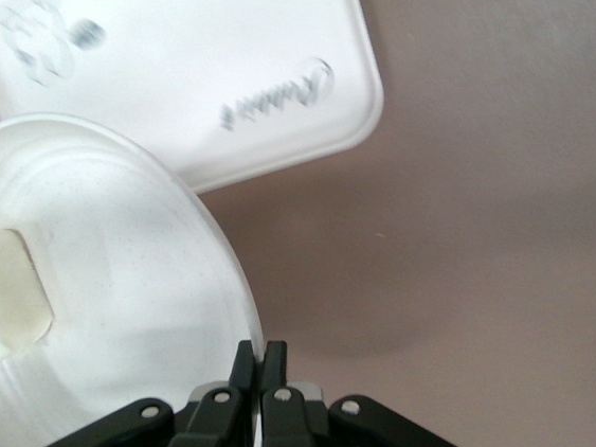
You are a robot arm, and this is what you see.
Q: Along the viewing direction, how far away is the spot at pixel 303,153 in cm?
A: 29 cm
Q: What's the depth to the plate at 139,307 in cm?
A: 17 cm
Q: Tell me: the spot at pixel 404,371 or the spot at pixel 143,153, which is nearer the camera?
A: The spot at pixel 143,153
